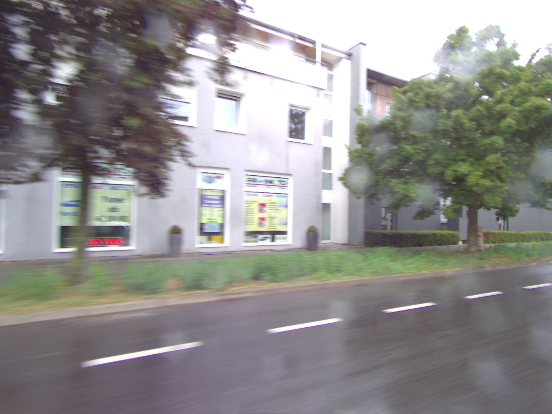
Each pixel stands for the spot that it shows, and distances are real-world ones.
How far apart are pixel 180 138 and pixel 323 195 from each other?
1089 centimetres

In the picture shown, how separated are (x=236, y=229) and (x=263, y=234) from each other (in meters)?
1.30

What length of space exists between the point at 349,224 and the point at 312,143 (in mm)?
4626

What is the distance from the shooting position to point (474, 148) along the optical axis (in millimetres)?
9291

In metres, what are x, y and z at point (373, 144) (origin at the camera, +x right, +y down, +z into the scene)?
(3.38, -2.08, 11.90)

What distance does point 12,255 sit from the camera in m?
9.55

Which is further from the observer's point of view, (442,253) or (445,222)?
(445,222)

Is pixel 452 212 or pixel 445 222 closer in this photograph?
pixel 452 212

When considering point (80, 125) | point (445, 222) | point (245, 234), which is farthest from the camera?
point (445, 222)

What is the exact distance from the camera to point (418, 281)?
25.0ft

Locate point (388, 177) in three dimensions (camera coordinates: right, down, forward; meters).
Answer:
(3.61, -0.92, 10.94)

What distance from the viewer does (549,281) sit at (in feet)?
25.1

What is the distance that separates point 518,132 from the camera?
9572 mm

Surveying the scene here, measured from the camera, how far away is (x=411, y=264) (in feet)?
27.7

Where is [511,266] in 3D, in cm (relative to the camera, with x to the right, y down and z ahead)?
(657, 160, 956)

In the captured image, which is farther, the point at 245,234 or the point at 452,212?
the point at 245,234

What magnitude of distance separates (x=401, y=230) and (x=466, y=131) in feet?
25.8

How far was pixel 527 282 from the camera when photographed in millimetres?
7383

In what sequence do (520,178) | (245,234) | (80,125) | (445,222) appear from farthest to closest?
(445,222) > (245,234) > (520,178) > (80,125)

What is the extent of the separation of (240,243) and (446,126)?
8.01m

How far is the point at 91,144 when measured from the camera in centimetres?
496

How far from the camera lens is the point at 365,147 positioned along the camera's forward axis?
1229 cm

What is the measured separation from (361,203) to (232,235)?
7.21 m
